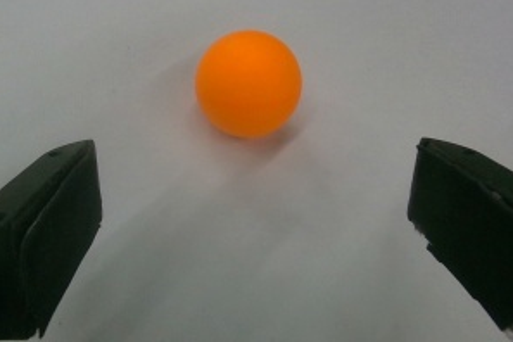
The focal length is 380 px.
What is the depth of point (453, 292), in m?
0.13
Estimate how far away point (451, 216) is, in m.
0.07
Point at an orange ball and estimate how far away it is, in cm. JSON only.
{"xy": [249, 73], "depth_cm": 12.6}
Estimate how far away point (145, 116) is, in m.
0.15
